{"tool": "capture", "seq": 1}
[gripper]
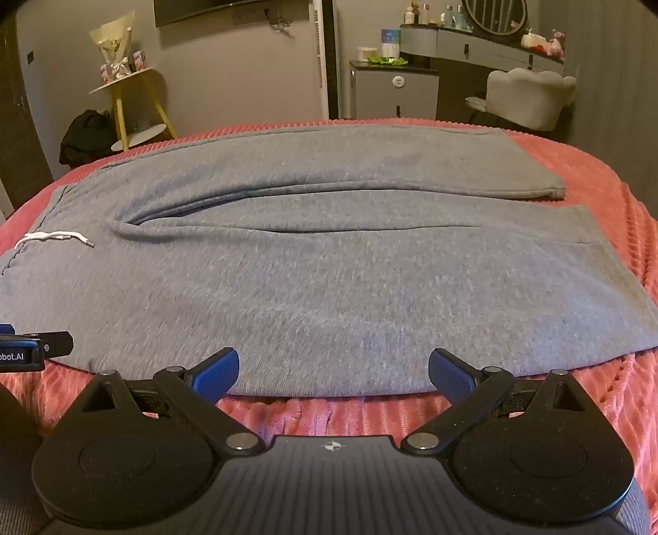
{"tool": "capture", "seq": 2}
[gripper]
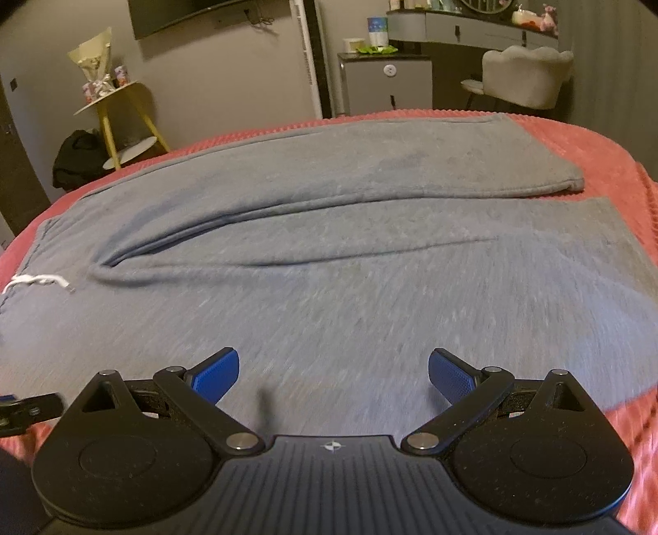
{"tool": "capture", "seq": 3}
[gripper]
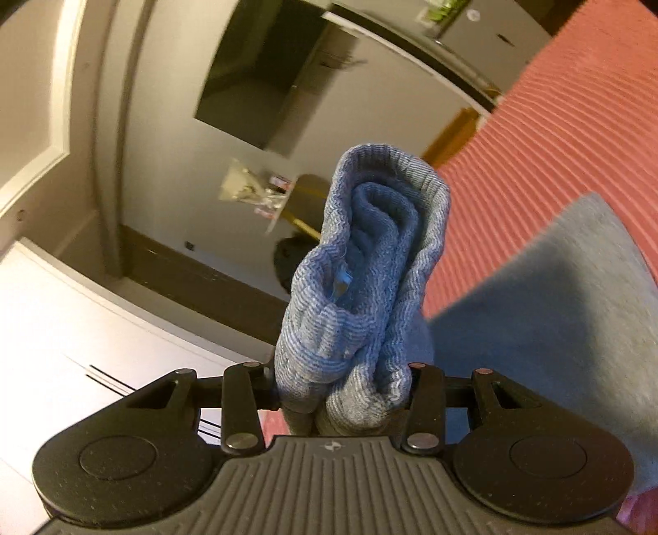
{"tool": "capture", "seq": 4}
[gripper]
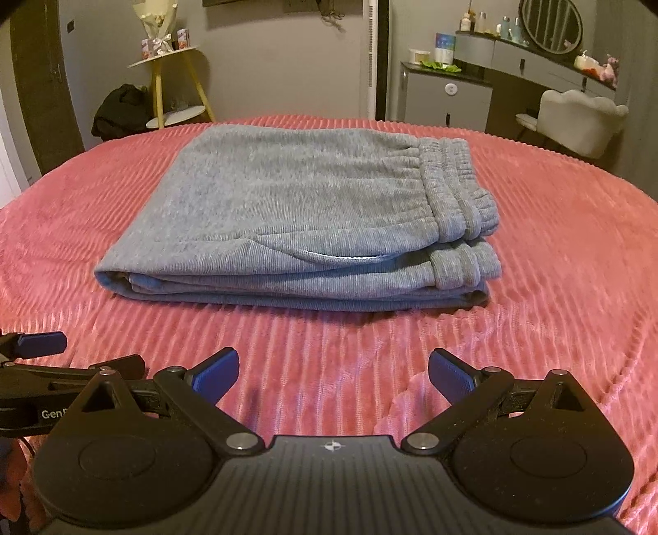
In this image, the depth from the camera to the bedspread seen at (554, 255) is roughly 0.277 m.
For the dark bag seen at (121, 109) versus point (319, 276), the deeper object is the dark bag seen at (121, 109).
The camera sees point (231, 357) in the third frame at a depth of 1.821 m.
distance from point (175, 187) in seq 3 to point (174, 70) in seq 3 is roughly 1.028 m
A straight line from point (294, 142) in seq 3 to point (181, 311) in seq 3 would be 2.906 m long.
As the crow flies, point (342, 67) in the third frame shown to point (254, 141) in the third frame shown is 0.718 m.
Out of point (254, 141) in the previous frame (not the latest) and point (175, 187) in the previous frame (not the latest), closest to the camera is point (254, 141) in the previous frame (not the latest).
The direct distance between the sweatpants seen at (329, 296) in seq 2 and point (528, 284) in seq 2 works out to 0.170 m.
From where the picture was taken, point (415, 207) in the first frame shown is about 0.348 m away.
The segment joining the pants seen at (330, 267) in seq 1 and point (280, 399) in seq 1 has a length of 0.134 m.
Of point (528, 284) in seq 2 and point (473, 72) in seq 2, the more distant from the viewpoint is point (473, 72) in seq 2.
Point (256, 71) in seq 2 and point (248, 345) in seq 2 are 1.797 m apart.
